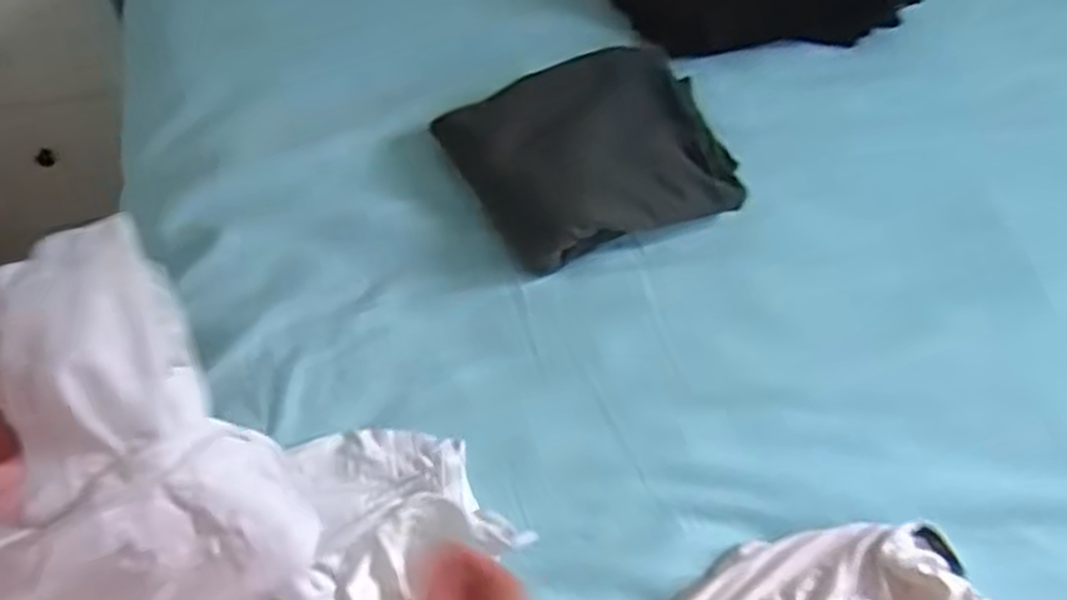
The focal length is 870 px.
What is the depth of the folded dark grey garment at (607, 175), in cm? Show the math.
Edge pixels: (479, 201), (703, 116)
Physical size: about 23.9 cm
Apparent size = sqrt((703 - 479)^2 + (201 - 116)^2) = 240 px
Depth = focal length * physical size / apparent size = 870 * 23.9 / 240 = 86.6 cm
